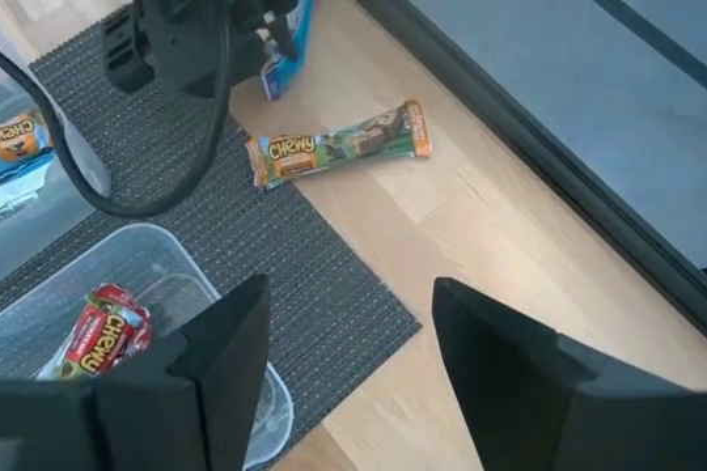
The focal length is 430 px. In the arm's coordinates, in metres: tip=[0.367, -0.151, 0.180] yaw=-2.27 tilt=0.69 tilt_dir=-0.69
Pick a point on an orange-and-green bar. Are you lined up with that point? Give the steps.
Orange-and-green bar: pixel (342, 141)
Spot straight below the gripper: (326, 354)
Error right in the image ~ 0.012 m
Error up in the image ~ 0.146 m
Image right, in the arm's axes = (cos(yaw), sin(yaw)) = (cos(-2.27), sin(-2.27)) = (-0.644, -0.765)
Image up, in the arm's axes = (-sin(yaw), cos(yaw)) = (0.765, -0.644)
Move = error right * image right + error up * image up = 0.012 * (-0.644, -0.765) + 0.146 * (0.765, -0.644) = (0.104, -0.103) m
New position = tip + move = (0.367, -0.151) + (0.104, -0.103) = (0.471, -0.254) m
Length of the move = sqrt(0.104**2 + (-0.103)**2) = 0.146 m
Lined up (within 0.02 m)? 0.146 >= 0.02, so no
